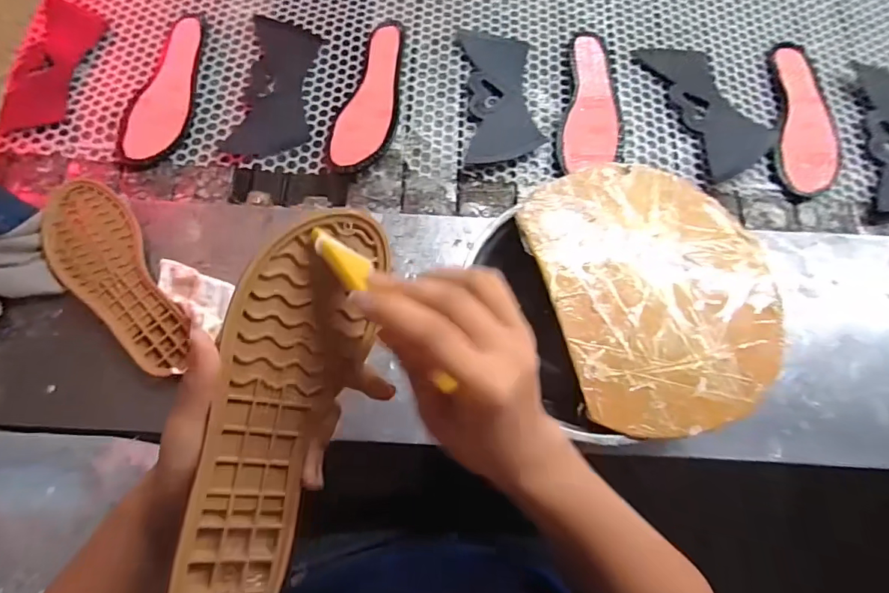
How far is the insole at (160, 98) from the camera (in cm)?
57.2
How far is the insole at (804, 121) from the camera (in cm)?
57.4
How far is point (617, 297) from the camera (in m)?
0.39
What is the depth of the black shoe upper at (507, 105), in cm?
57.9
